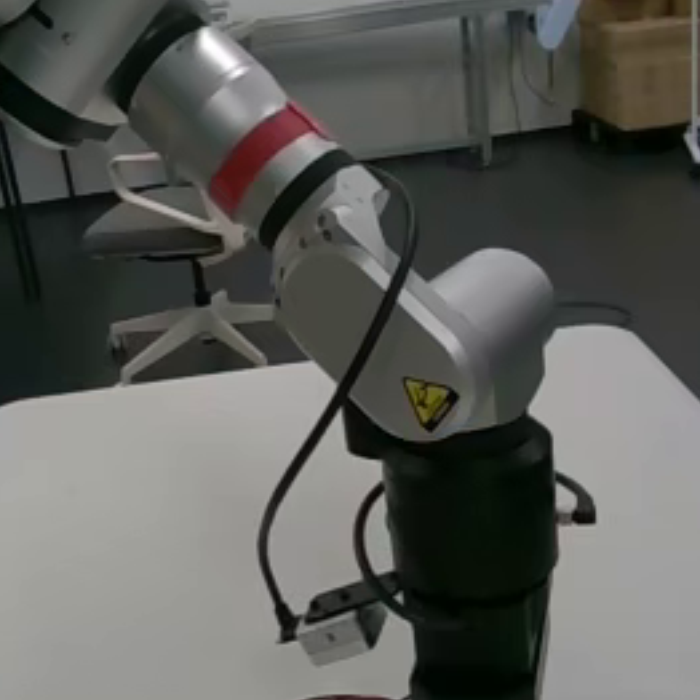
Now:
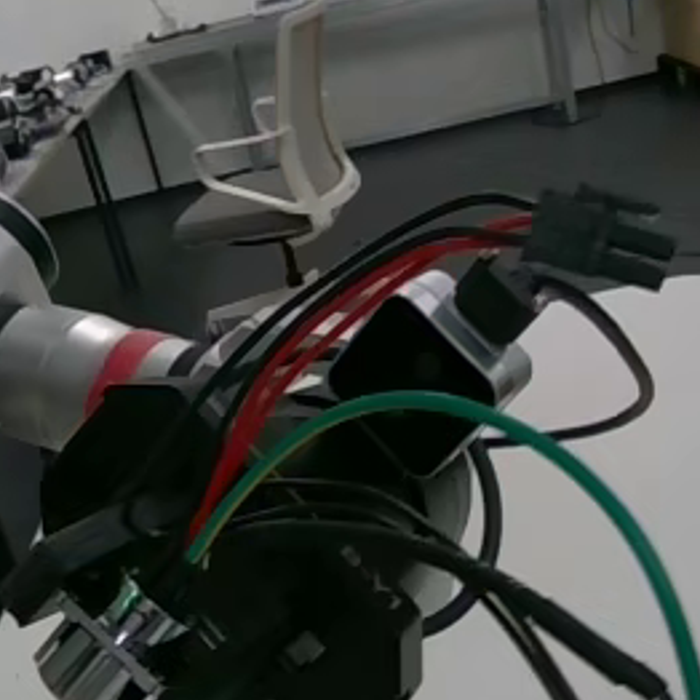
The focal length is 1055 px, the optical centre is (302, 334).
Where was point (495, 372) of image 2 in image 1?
moved
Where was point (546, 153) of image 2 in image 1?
[459, 195]
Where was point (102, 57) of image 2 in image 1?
hidden
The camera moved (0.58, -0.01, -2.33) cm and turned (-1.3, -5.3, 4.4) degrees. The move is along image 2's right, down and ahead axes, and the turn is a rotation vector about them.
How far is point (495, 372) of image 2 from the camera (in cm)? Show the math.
Match in image 1: it moved, so can't triangulate
Depth by eye ≈ 26.9 cm
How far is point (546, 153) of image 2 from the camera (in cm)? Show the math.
Match in image 1: (459, 195)
Lens distortion: small
With the camera's turn undone = (459, 195) rotated by (1.3, 5.3, -4.4) degrees = (549, 152)
Shift in x = 549 − 546 = 3 px, too small to triangulate
Depth by eye ≈ 439.7 cm
